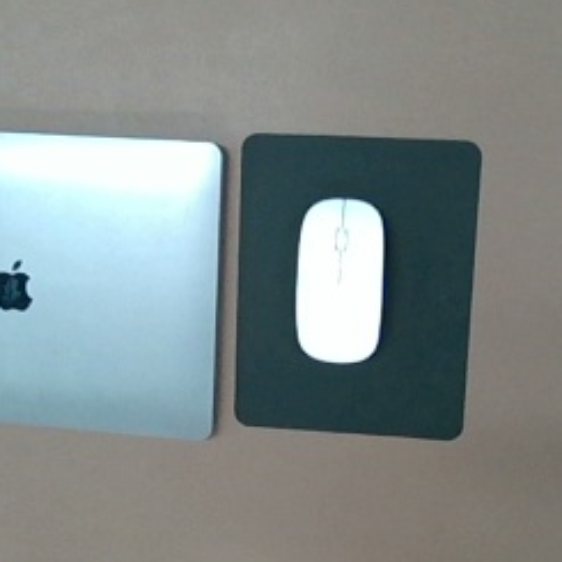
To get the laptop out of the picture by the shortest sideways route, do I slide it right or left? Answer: left
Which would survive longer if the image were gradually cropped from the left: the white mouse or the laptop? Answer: the white mouse
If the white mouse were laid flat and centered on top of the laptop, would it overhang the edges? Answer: no
